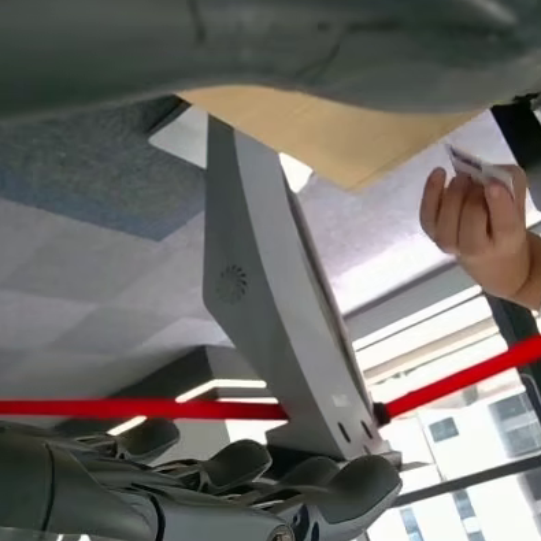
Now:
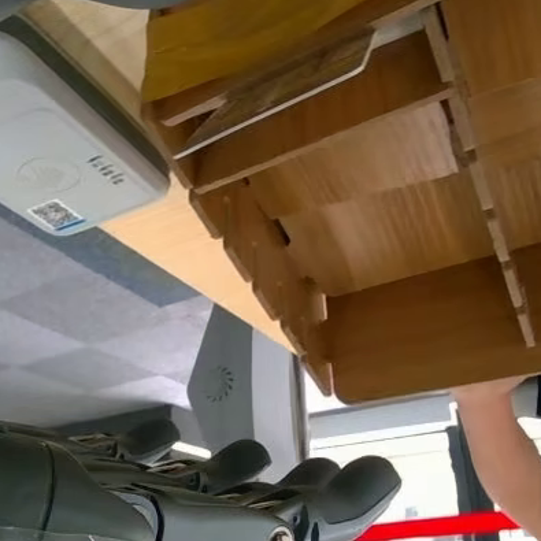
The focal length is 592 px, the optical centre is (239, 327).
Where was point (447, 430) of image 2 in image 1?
[483, 294]
